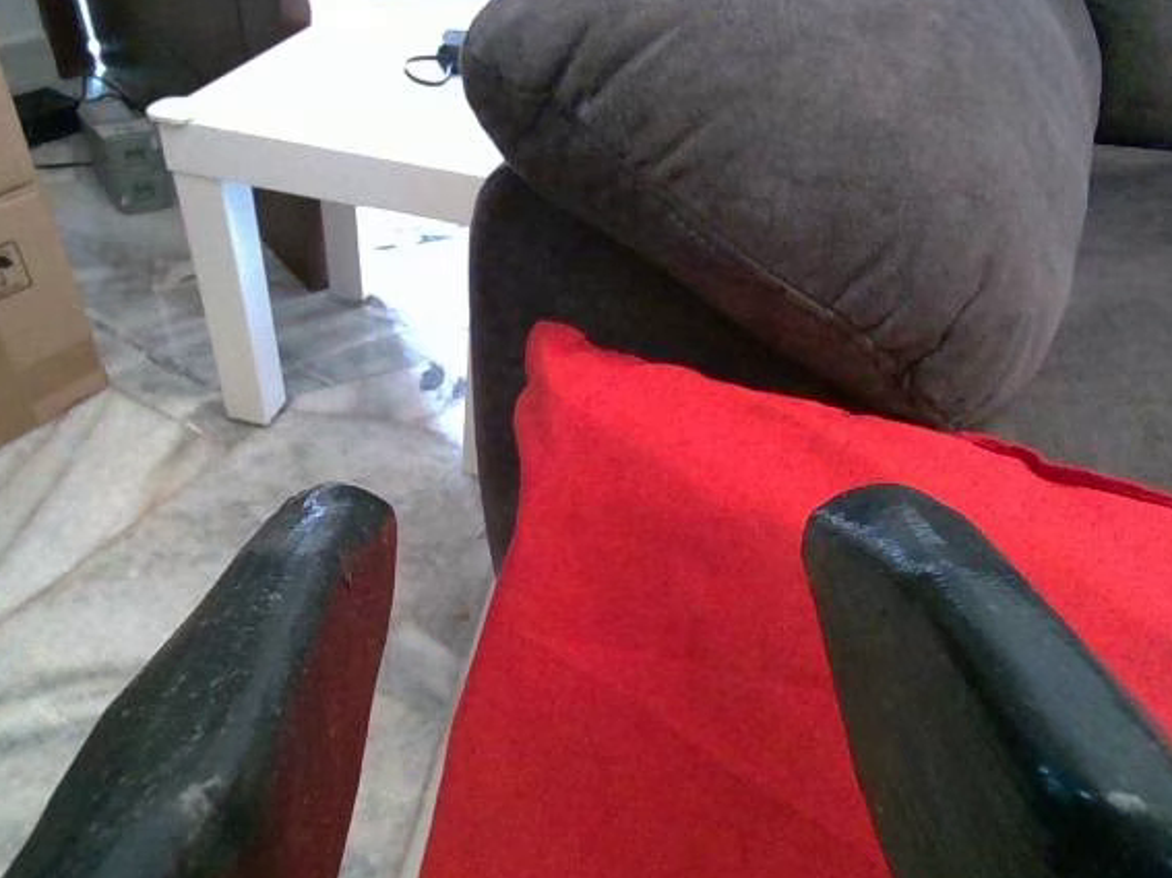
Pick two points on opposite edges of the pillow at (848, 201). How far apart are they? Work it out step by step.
Real size ≈ 23.1 cm
Edge pixels: (552, 201), (1084, 201)
Size in pixels = 1084 - 552 = 532 px
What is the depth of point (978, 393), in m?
0.313
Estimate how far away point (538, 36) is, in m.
0.310
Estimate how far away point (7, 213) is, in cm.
79.3
